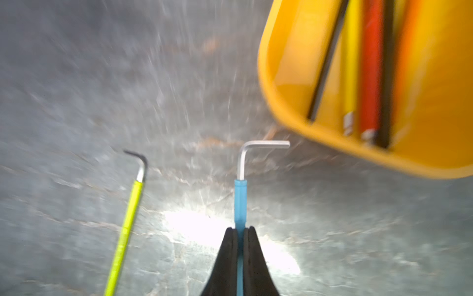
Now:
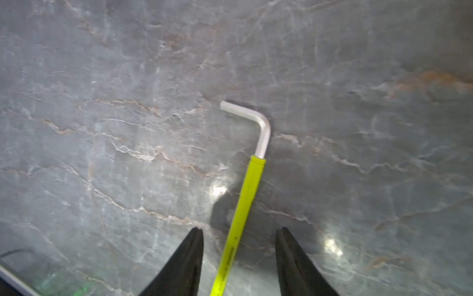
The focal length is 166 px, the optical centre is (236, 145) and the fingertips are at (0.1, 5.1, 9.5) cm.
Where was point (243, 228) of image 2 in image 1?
[132, 222]
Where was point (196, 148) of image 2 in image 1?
[107, 178]
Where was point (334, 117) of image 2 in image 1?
[175, 158]
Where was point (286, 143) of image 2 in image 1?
[154, 172]
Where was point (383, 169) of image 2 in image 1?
[197, 183]
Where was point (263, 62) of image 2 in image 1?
[143, 132]
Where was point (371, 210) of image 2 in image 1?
[194, 203]
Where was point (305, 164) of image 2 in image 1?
[164, 183]
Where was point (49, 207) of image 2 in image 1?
out of view
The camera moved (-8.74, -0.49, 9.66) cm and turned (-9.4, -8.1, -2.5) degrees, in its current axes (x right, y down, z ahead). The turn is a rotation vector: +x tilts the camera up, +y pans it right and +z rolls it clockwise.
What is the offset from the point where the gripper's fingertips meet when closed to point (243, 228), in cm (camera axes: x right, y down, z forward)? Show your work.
In image 1: (132, 222)
Lens distortion: small
Corrected for the turn = (132, 222) rotated by (9.4, 8.1, 2.5) degrees = (165, 183)
Disparity in x = 165 − 243 = -78 px
Pixels from centre = 165 − 236 = -71 px
Depth = (focal length × move right − pixels from centre × move ahead) / disparity = (166 × (-8.74) − (-71) × 9.66) / (-78) = (-1450.84 − (-685.86)) / (-78) = -764.98 / (-78) = 9.8 cm
Right of the camera ≈ 0.4 cm
Down from the camera ≈ 4.6 cm
Offset = (right, down, depth) − fingertips = (0.4, 4.6, 9.8) − (0.1, 5.1, 9.5) = (0.3, -0.5, 0.3) cm
Between the fingers? yes
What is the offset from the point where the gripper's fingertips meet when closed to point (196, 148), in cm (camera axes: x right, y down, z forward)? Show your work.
In image 1: (107, 178)
Lens distortion: small
Corrected for the turn = (107, 178) rotated by (9.4, 8.1, 2.5) degrees = (142, 144)
Disparity in x = 142 − 196 = -54 px
Pixels from centre = 142 − 236 = -94 px
Depth = (focal length × move right − pixels from centre × move ahead) / disparity = (166 × (-8.74) − (-94) × 9.66) / (-54) = (-1450.84 − (-908.04)) / (-54) = -542.8 / (-54) = 10.1 cm
Right of the camera = (x − centre x) × depth / focal length = (196 − 236) × 10.1 / 166 = -2.4 cm
Down from the camera = (y − centre y) × depth / focal length = (148 − 145) × 10.1 / 166 = 0.2 cm
Offset = (right, down, depth) − fingertips = (-2.4, 0.2, 10.1) − (0.1, 5.1, 9.5) = (-2.5, -4.9, 0.6) cm
Between the fingers? no
